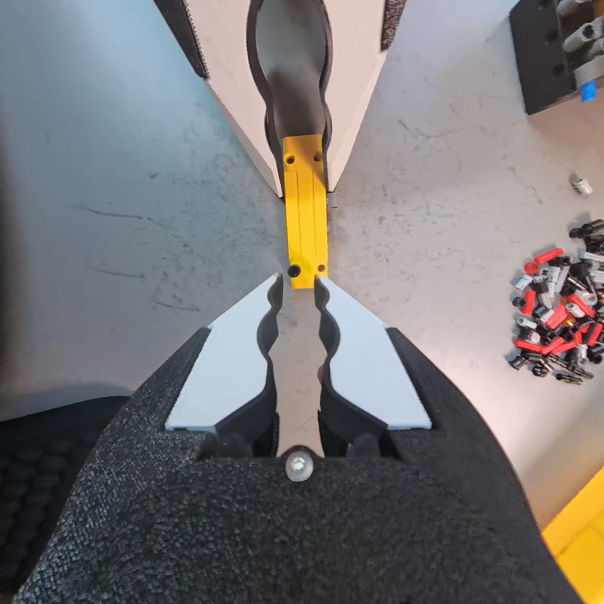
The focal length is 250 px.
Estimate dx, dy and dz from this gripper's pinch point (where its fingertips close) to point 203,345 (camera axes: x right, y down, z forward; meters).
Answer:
(-0.034, 0.029, -0.066)

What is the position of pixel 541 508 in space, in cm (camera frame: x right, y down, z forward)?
(19.1, 16.5, 20.2)

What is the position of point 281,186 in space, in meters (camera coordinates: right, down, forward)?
(-0.012, -0.067, 0.147)

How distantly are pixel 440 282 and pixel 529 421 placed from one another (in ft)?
0.42

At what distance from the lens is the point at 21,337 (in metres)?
0.17

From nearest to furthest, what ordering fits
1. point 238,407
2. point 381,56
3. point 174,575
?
1. point 174,575
2. point 238,407
3. point 381,56

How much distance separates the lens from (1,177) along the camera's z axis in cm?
15.4

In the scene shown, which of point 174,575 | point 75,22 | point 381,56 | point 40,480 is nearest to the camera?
point 174,575

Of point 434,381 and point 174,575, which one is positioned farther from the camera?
point 434,381

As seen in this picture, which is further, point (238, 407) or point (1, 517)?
point (1, 517)

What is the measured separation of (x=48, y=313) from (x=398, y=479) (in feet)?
0.74

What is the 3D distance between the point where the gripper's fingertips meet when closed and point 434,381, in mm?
95

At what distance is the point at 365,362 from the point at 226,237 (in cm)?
12.3

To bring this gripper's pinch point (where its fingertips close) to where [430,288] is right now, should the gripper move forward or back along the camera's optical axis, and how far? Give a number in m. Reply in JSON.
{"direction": "forward", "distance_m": 0.019}

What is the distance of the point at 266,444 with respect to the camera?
0.19 m

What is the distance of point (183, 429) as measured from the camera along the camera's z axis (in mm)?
62

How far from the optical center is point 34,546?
0.17m

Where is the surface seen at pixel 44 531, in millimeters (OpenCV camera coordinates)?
(-176, 157, 173)

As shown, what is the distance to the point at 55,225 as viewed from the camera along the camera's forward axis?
16.0cm

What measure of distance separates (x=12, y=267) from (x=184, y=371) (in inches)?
7.09

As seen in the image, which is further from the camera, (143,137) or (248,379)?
(143,137)

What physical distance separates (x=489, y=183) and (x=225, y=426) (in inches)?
7.82

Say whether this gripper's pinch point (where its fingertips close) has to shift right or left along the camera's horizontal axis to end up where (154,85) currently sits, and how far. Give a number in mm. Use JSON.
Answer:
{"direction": "left", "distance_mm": 86}

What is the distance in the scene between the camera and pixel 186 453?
0.06 metres

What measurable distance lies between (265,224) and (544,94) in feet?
0.56

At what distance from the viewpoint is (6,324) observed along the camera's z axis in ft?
0.56

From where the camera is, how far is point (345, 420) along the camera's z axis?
7.1cm
